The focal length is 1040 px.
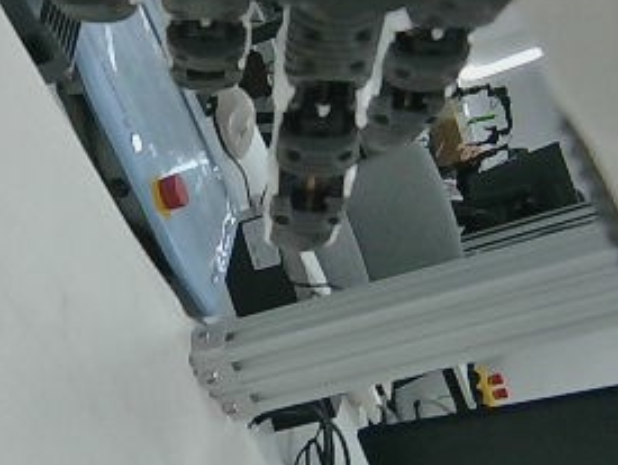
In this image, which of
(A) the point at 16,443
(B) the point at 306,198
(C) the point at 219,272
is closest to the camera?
(B) the point at 306,198

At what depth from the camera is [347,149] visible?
205mm

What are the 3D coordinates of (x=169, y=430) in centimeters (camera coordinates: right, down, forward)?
(-8.4, 12.0, 62.3)

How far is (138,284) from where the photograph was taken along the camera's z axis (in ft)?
2.107

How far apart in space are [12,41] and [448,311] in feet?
0.982

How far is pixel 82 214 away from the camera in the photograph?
58.2 centimetres

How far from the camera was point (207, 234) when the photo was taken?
0.931 metres

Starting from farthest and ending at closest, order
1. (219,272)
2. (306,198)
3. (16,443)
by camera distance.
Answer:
(219,272)
(16,443)
(306,198)

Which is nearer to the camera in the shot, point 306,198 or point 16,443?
point 306,198

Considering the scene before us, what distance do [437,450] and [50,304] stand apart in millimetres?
589

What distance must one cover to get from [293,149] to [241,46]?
0.037m

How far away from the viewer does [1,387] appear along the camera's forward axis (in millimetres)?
440

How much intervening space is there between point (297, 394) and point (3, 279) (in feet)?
0.829

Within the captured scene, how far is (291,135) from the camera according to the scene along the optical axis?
204mm

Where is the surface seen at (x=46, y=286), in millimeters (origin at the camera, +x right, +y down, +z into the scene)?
(-132, 27, 511)

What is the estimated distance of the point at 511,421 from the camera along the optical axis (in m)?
0.990

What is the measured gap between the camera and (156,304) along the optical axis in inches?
26.13

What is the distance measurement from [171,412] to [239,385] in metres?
0.053

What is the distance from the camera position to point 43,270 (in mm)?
513

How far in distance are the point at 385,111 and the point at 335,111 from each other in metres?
0.034

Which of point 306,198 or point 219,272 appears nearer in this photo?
point 306,198

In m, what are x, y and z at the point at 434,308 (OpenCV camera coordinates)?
(0.076, 0.046, 0.639)
